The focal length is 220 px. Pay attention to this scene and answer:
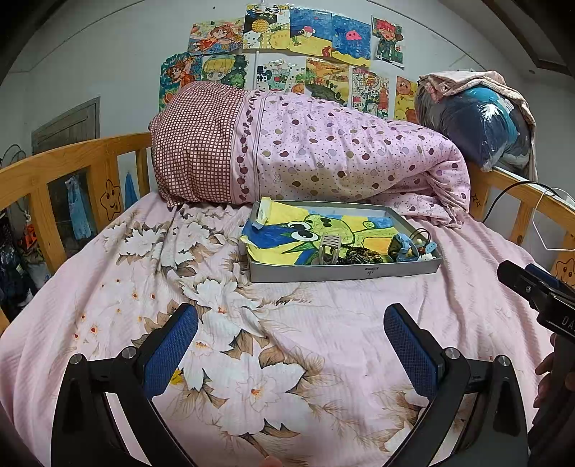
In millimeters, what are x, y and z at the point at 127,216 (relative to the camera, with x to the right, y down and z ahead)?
(-345, -56, 377)

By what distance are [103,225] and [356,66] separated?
1.394 meters

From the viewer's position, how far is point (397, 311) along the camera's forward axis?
95mm

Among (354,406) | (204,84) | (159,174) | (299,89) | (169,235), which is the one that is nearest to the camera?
(354,406)

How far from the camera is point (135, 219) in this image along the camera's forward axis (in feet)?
1.315

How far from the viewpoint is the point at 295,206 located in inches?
20.42

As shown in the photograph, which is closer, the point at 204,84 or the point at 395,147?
the point at 395,147

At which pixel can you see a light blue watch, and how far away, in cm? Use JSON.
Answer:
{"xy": [404, 246], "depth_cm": 33.4}

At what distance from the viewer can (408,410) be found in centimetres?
13.9

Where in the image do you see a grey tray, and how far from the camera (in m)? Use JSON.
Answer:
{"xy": [341, 274], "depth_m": 0.316}

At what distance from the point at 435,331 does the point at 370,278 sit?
13.4cm

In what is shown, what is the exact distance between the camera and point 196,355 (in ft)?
0.631

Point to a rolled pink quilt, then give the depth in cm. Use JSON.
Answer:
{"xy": [323, 158], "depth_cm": 46.2}

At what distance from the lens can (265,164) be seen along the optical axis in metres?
0.458

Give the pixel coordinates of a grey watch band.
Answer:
(330, 247)

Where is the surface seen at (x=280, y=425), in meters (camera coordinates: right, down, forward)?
(-0.007, 0.151, 0.135)

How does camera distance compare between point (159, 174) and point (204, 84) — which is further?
point (204, 84)

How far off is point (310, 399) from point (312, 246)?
0.915ft

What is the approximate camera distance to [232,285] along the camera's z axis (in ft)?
0.922

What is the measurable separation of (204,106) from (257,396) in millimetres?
634

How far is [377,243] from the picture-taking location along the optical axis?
435 mm
